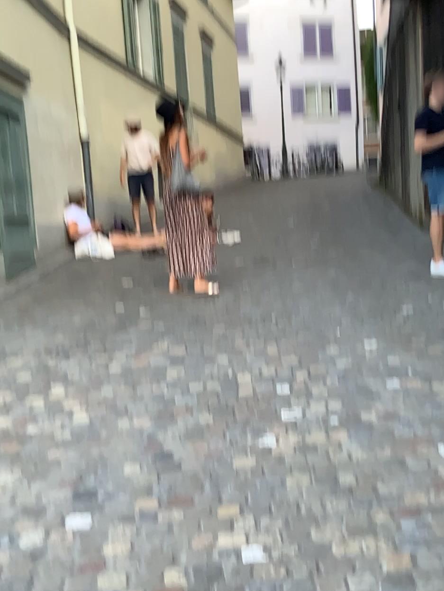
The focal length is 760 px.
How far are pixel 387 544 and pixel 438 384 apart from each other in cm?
151

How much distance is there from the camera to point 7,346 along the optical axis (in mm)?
4621

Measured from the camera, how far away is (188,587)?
7.45 ft

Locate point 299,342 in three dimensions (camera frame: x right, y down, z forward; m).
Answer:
(0.46, 0.28, 4.49)

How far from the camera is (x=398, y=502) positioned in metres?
2.71

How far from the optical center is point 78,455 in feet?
10.7

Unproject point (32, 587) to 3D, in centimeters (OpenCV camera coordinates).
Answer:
(-58, 90, 232)

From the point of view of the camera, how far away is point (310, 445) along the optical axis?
3230 millimetres

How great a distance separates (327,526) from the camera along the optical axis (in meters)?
2.58

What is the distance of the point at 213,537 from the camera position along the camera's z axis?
8.36 feet

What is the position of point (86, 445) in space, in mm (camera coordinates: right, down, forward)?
(-605, 668, 3360)

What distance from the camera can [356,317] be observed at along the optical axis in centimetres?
492

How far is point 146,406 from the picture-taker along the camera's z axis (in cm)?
374
